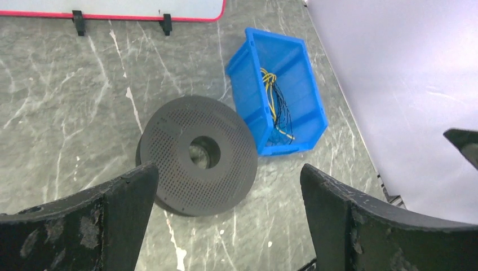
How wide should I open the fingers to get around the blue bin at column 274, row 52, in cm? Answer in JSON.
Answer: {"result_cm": 17.4}
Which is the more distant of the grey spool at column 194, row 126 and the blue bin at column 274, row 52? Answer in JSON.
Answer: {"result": "blue bin"}
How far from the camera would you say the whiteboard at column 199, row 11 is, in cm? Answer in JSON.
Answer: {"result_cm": 50.8}
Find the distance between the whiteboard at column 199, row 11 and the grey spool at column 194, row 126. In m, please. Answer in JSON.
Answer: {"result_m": 0.270}
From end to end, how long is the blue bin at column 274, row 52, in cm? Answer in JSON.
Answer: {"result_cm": 25.6}
